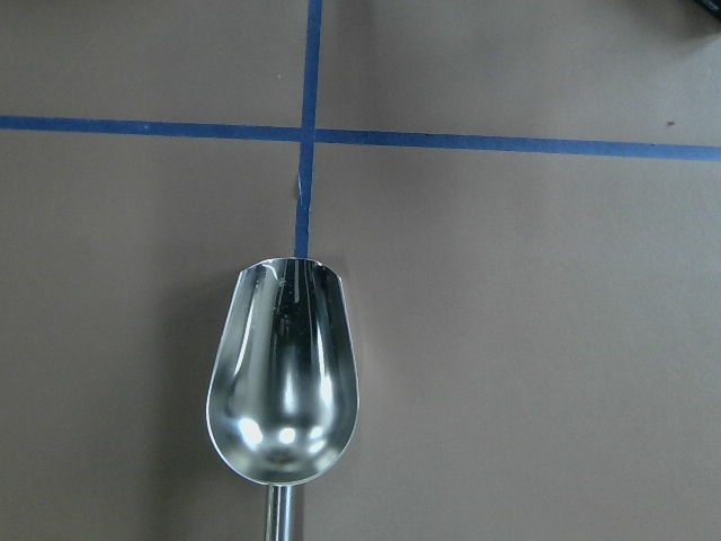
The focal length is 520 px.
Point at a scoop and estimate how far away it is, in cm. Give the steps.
Position in the image: (282, 408)
Endpoints: (267, 485), (310, 259)
Apparent span = √((310 - 267)² + (485 - 259)²) = 230 px
Actual span ≈ 15.0 cm
Distance from the camera = focal length · actual span / apparent span = 520 · 15.0 / 230 = 33.9 cm
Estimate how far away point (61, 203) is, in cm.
38.3
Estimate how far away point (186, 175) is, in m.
0.382
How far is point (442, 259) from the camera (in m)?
0.377
